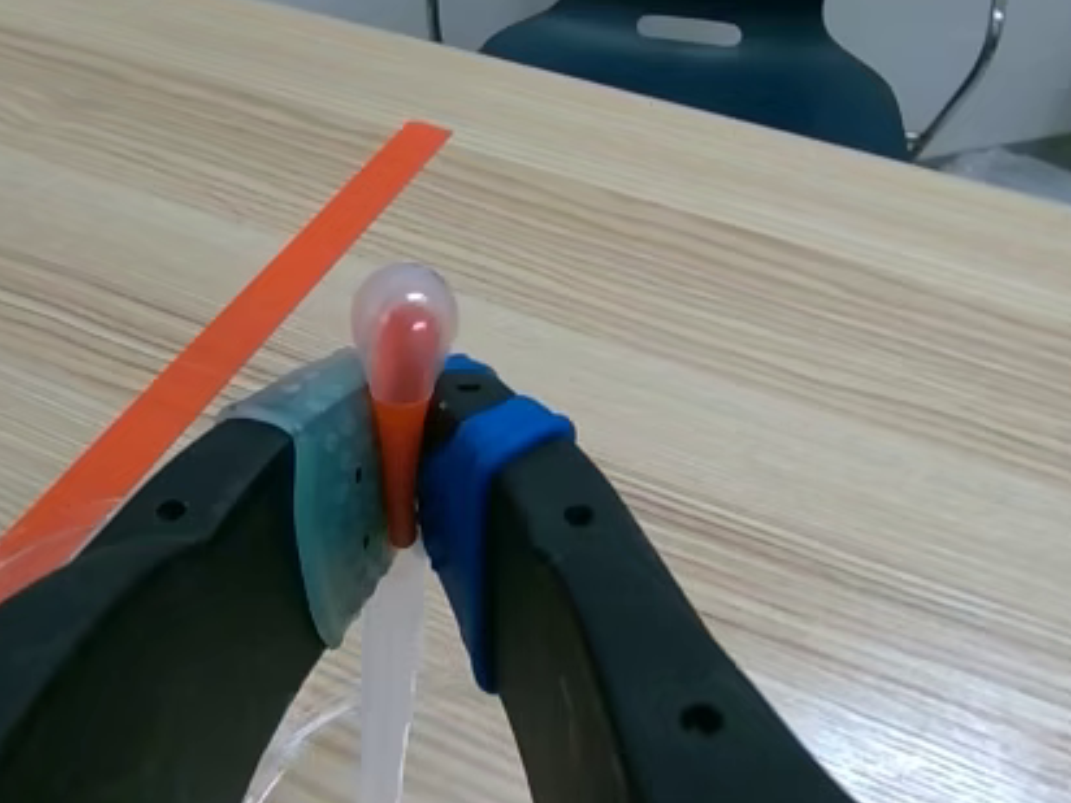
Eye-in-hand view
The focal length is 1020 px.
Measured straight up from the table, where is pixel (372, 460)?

About 0.134m.

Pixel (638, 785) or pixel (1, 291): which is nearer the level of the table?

Pixel (1, 291).

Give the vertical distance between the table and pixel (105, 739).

About 0.155m.

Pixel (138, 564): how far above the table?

About 0.158m.

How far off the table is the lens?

About 0.226m.

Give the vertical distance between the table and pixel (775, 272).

About 0.000m.

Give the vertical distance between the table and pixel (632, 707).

About 0.164m.

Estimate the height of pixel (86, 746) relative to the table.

About 0.157m.

